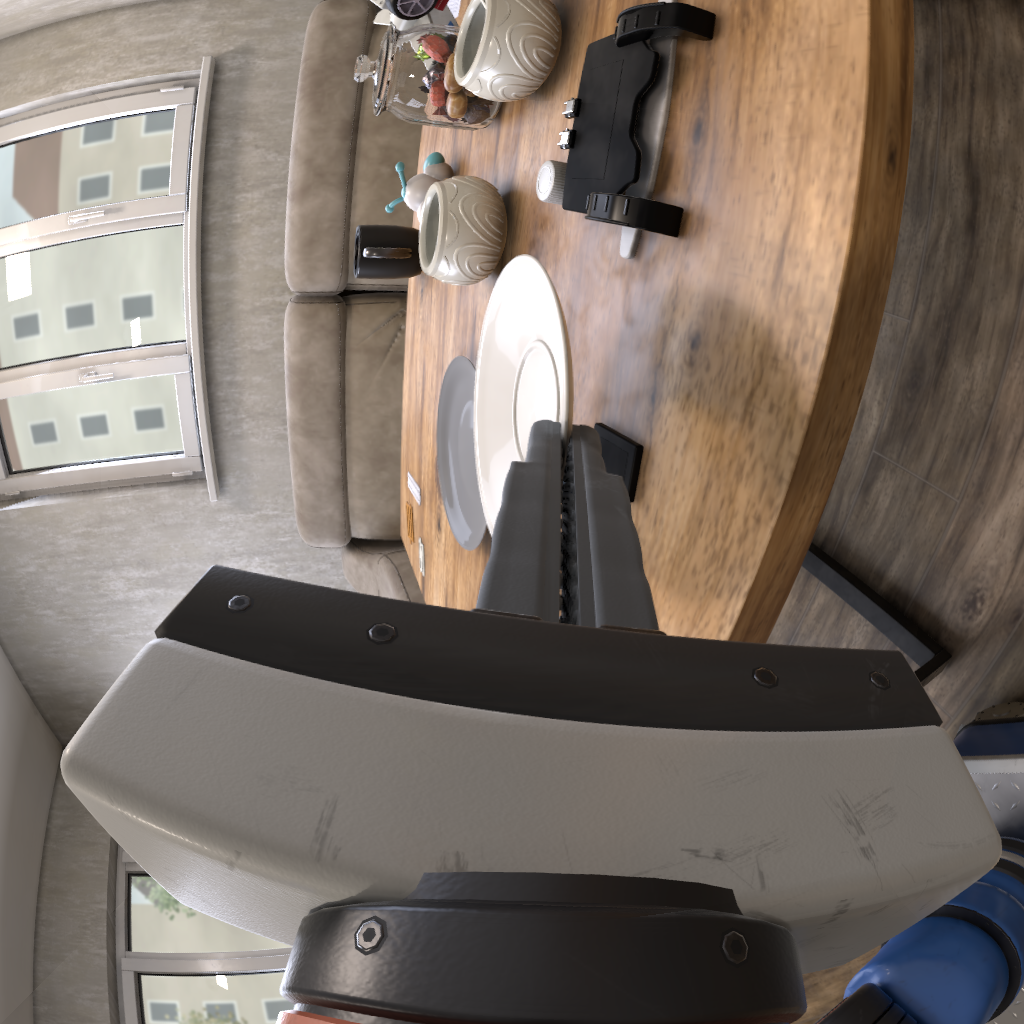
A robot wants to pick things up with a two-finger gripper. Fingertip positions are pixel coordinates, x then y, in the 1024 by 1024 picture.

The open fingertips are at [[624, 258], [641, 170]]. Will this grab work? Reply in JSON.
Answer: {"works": true}

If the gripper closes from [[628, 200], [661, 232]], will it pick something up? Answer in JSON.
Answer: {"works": false, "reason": "too_narrow"}

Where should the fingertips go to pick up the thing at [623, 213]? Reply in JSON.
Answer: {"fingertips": [[637, 249], [650, 181]]}

